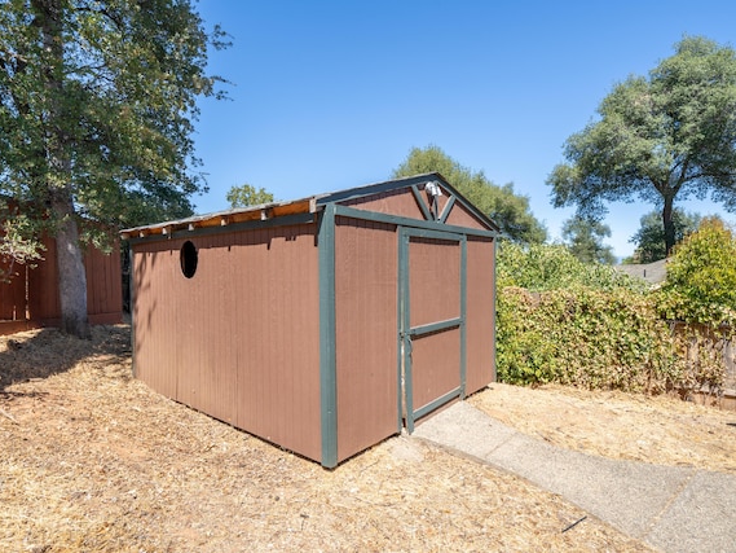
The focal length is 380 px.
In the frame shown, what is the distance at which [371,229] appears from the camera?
3726 millimetres

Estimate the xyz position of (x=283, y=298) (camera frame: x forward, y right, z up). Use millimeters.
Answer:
(3549, -804, -209)

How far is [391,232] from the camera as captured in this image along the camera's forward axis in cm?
397

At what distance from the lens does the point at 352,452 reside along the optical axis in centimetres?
350

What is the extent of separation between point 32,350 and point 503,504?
7.30 meters

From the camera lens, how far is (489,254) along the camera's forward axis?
238 inches

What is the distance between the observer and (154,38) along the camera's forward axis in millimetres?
7493

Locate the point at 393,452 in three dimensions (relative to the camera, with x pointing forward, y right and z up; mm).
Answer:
(3751, 251, -1749)

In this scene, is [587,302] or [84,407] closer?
[84,407]

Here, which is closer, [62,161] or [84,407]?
[84,407]

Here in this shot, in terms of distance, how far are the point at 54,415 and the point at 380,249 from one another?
3840mm

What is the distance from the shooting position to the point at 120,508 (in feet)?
8.35

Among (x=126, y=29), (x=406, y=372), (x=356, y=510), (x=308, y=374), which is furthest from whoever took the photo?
(x=126, y=29)

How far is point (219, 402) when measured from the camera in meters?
4.28

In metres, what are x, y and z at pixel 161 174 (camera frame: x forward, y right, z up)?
(6.88, -3.86, 1.90)

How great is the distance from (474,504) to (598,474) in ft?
4.66

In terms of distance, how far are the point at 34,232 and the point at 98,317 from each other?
3725 millimetres

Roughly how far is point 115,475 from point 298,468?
1454mm

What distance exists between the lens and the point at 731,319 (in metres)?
5.36

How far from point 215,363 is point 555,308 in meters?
5.23

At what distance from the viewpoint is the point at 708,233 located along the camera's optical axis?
5783 mm

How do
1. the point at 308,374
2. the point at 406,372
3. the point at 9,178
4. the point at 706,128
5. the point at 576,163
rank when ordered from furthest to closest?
the point at 576,163
the point at 706,128
the point at 9,178
the point at 406,372
the point at 308,374

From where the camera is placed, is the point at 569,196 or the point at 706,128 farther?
the point at 569,196
